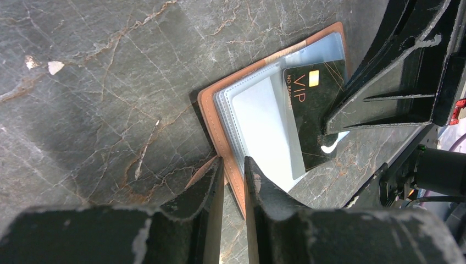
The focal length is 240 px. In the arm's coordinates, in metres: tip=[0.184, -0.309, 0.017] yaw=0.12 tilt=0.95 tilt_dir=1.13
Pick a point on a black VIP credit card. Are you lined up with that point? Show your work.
Black VIP credit card: pixel (314, 82)
Where the gripper would land, going straight down: (229, 161)
Error right in the picture: about 0.069 m
Error up in the picture: about 0.053 m
Picture right, in the arm's axes = (cos(yaw), sin(yaw)) = (cos(0.12), sin(0.12)) = (0.993, 0.120)
Picture up, in the arm's axes = (-sin(yaw), cos(yaw)) = (-0.120, 0.993)
Move = error right * picture right + error up * picture up = 0.069 * (0.993, 0.120) + 0.053 * (-0.120, 0.993) = (0.062, 0.061) m
New position = tip + move = (0.184, -0.309) + (0.062, 0.061) = (0.246, -0.248) m
Distance to move = sqrt(0.062^2 + 0.061^2) = 0.087 m
Lined up (within 0.02 m)? 0.087 >= 0.02, so no
